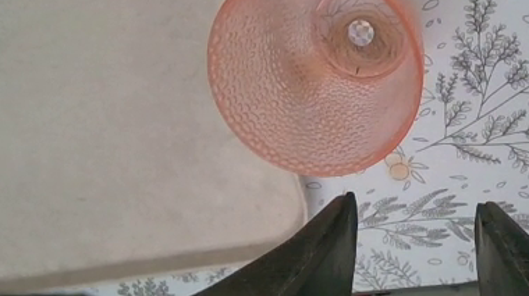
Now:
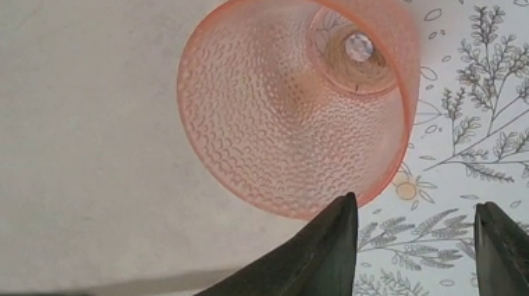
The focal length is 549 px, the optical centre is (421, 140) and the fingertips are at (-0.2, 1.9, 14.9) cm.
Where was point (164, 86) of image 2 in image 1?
[170, 67]
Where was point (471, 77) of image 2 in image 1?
[463, 63]
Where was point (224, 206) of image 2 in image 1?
[222, 186]
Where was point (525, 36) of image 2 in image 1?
[514, 26]
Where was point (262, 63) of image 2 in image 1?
[277, 38]
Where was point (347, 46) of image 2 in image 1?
[349, 31]
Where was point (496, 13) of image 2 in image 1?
[488, 4]
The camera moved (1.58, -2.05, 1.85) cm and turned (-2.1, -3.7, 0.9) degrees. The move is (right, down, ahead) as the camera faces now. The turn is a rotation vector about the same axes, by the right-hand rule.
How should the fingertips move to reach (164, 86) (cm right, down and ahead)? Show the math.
In image 1: (170, 67)
Lens distortion: small
With the camera's turn undone = (170, 67) rotated by (2.1, 3.7, -0.9) degrees = (209, 52)
Shift in x = 209 - 164 = 45 px
Pixels from centre = 209 - 421 = -212 px
Depth = (focal length * move right - pixels from centre * move ahead) / shift = (549 * 1.58 - (-212) * 1.85) / 45 = (867.42 - (-392.2)) / 45 = 1259.62 / 45 = 28.0 cm
Right of the camera = (x - centre x) * depth / focal length = (164 - 421) * 28.0 / 549 = -13.1 cm
Down from the camera = (y - centre y) * depth / focal length = (86 - 140) * 28.0 / 549 = -2.8 cm
Offset = (right, down, depth) - fingertips = (-13.1, -2.8, 28.0) - (-0.2, 1.9, 14.9) = (-12.9, -4.7, 13.1) cm
Between the fingers? no
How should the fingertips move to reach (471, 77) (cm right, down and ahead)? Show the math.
In image 1: (463, 63)
Lens distortion: small
With the camera's turn undone = (463, 63) rotated by (2.1, 3.7, -0.9) degrees = (498, 41)
Shift in y = 41 - 77 = -36 px
Pixels from centre = 41 - 140 = -99 px
Depth = (focal length * move down - pixels from centre * move ahead) / shift = (549 * (-2.05) - (-99) * 1.85) / (-36) = (-1125.45 - (-183.15)) / (-36) = -942.3 / (-36) = 26.2 cm
Right of the camera = (x - centre x) * depth / focal length = (471 - 421) * 26.2 / 549 = 2.4 cm
Down from the camera = (y - centre y) * depth / focal length = (77 - 140) * 26.2 / 549 = -3.0 cm
Offset = (right, down, depth) - fingertips = (2.4, -3.0, 26.2) - (-0.2, 1.9, 14.9) = (2.6, -4.9, 11.3) cm
Between the fingers? no
